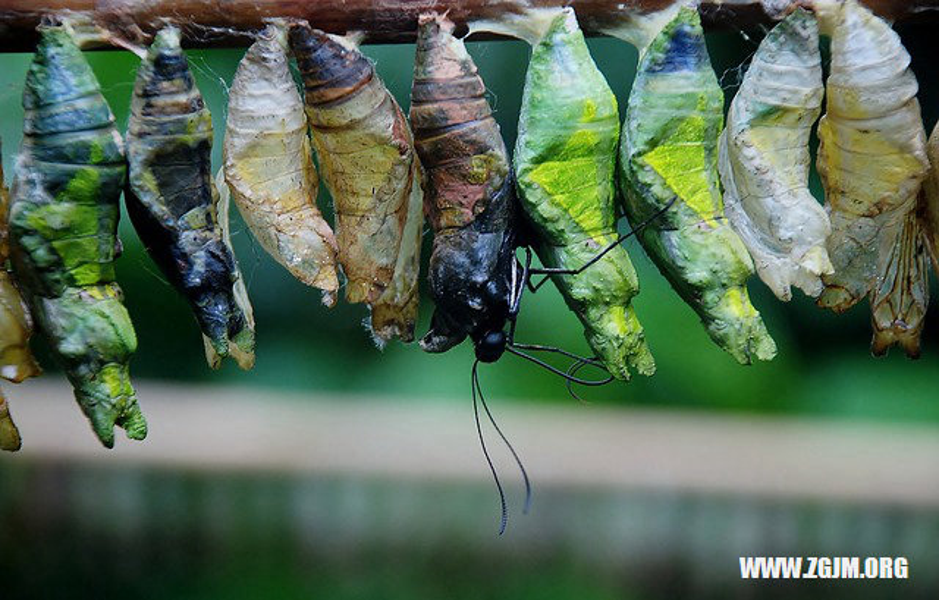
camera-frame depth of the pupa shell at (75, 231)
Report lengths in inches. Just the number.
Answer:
6.0
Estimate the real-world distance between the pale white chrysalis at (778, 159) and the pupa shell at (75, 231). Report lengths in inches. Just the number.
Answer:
2.9
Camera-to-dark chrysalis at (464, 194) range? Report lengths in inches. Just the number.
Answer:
6.1
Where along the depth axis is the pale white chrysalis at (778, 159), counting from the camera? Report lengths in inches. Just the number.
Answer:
6.2
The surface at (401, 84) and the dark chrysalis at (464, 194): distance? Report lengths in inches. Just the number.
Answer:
2.5
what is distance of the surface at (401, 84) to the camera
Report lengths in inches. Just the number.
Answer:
8.4
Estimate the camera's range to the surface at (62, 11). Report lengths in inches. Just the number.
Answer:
6.2
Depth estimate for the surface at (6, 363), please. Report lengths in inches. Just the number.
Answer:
6.2
